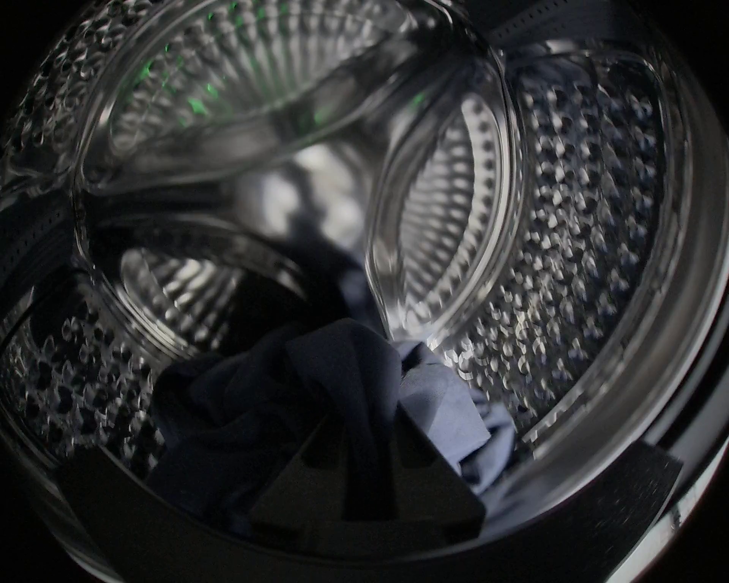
[request] Depth to pixel (505, 131), please. (Unit: cm)
[reply] about 16.6 centimetres
[request] Depth to pixel (508, 236), please. (Unit: cm)
[reply] about 23.3 centimetres
[request] Depth to pixel (522, 243), please. (Unit: cm)
[reply] about 21.9 centimetres
[request] Depth to pixel (499, 256), please. (Unit: cm)
[reply] about 24.3 centimetres
[request] Depth to pixel (504, 202), please. (Unit: cm)
[reply] about 22.0 centimetres
[request] need distance pixel (508, 236) to pixel (499, 256)
(Unit: cm)
[reply] about 3.1 centimetres
[request] how far between pixel (504, 202) and pixel (505, 131)
(Unit: cm)
[reply] about 9.4 centimetres
